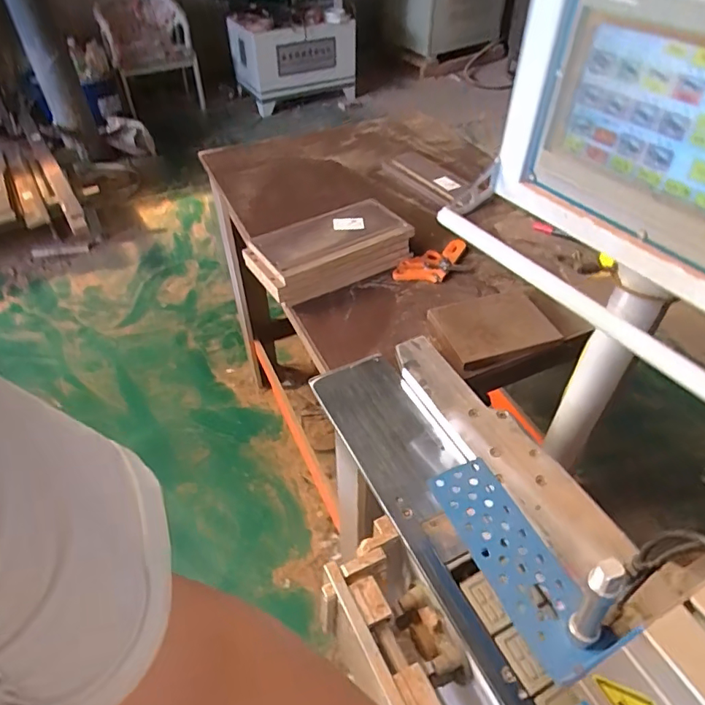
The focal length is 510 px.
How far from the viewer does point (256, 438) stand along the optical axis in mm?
1737

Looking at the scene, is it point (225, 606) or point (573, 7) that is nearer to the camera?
point (225, 606)

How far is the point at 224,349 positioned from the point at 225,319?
0.166 metres

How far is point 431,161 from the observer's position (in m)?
1.412

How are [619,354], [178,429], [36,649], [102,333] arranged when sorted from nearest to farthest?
[36,649] → [619,354] → [178,429] → [102,333]

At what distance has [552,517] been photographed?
24.51 inches

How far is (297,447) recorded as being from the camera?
170.3cm

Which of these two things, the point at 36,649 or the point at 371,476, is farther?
the point at 371,476

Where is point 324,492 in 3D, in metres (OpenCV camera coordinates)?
(-0.090, 0.447, 1.624)

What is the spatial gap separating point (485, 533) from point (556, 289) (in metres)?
0.275

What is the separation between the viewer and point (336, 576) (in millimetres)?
629

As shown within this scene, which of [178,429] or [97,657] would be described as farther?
[178,429]

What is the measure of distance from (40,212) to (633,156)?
2.498 metres

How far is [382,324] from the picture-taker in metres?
0.908

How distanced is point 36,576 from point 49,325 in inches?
89.08

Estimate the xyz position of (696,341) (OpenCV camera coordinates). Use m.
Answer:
(1.531, -0.050, 2.259)

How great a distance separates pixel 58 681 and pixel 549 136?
68.8cm

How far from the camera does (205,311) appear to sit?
220.5cm

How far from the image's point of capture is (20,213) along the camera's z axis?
225.6 centimetres

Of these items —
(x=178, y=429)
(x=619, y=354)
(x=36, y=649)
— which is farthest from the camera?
(x=178, y=429)

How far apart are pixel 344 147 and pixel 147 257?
145.0 centimetres

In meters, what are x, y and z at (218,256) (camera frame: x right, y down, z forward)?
(-0.626, -0.449, 2.373)

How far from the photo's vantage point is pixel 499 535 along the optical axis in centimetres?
55.5
